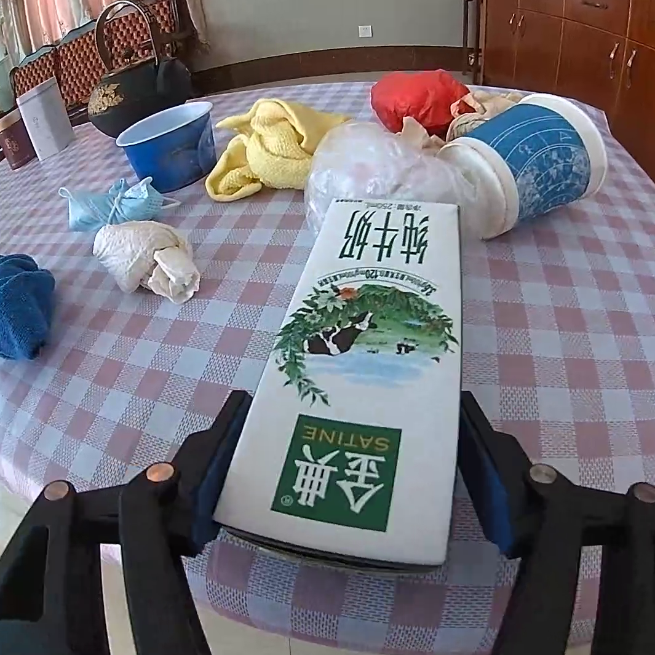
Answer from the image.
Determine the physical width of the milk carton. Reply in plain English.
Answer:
It measures about 5.2 centimetres.
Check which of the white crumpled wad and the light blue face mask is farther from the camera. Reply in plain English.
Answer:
The light blue face mask, it's more distant.
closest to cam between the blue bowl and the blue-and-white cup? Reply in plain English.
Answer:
Looks like the blue-and-white cup.
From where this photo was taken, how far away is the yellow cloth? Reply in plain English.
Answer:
Maybe 21.1 centimetres.
